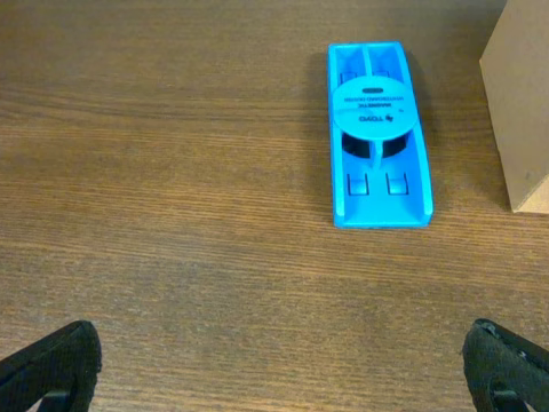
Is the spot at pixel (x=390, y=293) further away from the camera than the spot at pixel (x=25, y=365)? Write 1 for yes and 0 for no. 1
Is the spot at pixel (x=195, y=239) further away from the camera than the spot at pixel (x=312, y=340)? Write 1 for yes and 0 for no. 1
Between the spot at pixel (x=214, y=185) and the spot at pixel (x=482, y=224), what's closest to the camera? The spot at pixel (x=482, y=224).
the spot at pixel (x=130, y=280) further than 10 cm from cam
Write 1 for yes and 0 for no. 1
